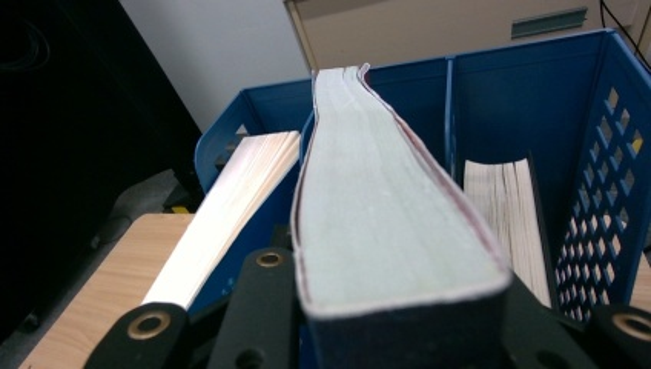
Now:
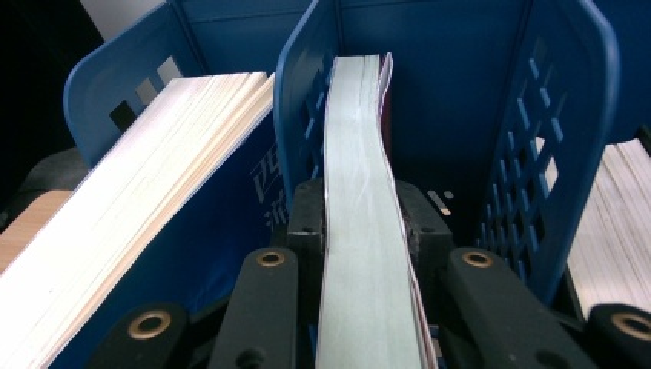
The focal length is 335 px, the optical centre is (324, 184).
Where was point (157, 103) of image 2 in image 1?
[236, 154]
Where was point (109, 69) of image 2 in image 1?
[213, 139]
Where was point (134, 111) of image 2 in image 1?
[224, 160]
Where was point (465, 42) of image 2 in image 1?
[420, 102]
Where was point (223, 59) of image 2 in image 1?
[273, 121]
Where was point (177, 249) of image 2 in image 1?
[255, 232]
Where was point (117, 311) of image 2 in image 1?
[230, 259]
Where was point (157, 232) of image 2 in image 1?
[246, 223]
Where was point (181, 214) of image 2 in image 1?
[257, 214]
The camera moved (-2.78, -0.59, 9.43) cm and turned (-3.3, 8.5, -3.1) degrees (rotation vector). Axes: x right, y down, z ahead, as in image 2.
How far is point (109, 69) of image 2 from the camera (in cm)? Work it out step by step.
Match in image 1: (213, 139)
Lens distortion: small
Corrected for the turn = (213, 139) rotated by (3.3, -8.5, 3.1) degrees = (156, 108)
Disparity in x = 156 - 109 = 47 px
Pixels from centre = 156 - 324 = -168 px
Depth = (focal length · move right - pixels from centre · move ahead) / disparity = (335 · (-2.78) - (-168) · 9.43) / 47 = (-931.3 - (-1584.24)) / 47 = 652.94 / 47 = 13.9 cm
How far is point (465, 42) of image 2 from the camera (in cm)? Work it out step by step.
Match in image 1: (420, 102)
Lens distortion: small
Corrected for the turn = (420, 102) rotated by (3.3, -8.5, 3.1) degrees = (374, 88)
Disparity in x = 374 - 465 = -91 px
Pixels from centre = 374 - 324 = 50 px
Depth = (focal length · move right - pixels from centre · move ahead) / disparity = (335 · (-2.78) - 50 · 9.43) / (-91) = (-931.3 - 471.5) / (-91) = -1402.8 / (-91) = 15.4 cm
